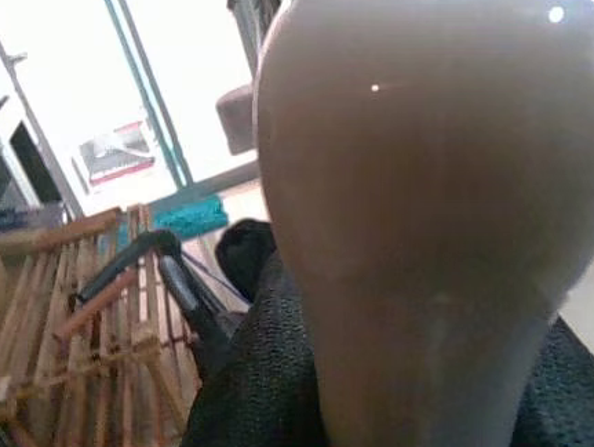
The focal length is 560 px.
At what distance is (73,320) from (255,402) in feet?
2.945

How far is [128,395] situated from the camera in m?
1.018

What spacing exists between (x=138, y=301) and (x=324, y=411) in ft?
2.993

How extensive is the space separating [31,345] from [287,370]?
0.941 meters

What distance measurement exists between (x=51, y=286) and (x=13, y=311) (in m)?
0.088

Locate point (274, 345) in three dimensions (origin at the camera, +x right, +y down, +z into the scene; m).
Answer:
(-0.002, 0.014, 0.064)

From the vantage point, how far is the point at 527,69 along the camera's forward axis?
0.052 meters

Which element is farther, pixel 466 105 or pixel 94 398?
pixel 94 398

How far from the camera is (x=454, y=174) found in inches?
2.09

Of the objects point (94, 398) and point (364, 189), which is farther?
point (94, 398)

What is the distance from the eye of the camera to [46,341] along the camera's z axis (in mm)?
881

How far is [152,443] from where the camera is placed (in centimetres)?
90.3

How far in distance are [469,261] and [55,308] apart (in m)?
1.011

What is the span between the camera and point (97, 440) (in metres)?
0.939

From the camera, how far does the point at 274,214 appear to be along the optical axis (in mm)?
64

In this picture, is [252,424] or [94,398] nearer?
[252,424]

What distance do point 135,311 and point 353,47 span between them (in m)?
0.901

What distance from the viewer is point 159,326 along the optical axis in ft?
2.800

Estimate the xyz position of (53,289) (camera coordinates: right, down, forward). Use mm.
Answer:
(-442, 119, 1058)

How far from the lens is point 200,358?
3.465 feet

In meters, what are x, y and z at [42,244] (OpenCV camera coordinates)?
(-0.525, 0.044, 1.203)
